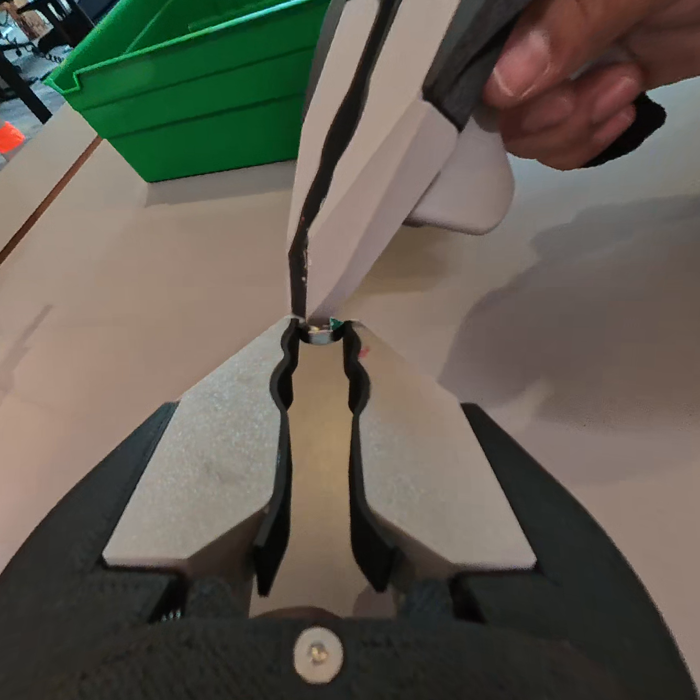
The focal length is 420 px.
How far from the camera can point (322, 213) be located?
0.118 metres

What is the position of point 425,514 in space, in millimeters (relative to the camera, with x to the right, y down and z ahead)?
(12, 28, 71)

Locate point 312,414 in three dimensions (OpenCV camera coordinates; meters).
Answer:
(-0.020, 0.033, 0.214)

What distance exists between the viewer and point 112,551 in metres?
0.062

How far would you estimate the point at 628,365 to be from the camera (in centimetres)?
18.7

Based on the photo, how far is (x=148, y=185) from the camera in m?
0.396

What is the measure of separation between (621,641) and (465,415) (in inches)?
1.77

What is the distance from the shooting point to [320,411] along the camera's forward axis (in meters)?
0.213

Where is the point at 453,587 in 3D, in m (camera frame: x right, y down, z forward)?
(0.015, 0.035, 0.063)

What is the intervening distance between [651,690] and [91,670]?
2.59 inches

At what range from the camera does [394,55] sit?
4.30 inches

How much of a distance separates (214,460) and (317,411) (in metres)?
0.136

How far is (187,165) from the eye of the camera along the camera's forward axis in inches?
14.47

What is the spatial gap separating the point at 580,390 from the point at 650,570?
69 millimetres

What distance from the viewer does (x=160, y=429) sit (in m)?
0.084

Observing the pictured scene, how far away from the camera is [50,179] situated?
1.562 feet

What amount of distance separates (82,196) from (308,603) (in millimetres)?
452
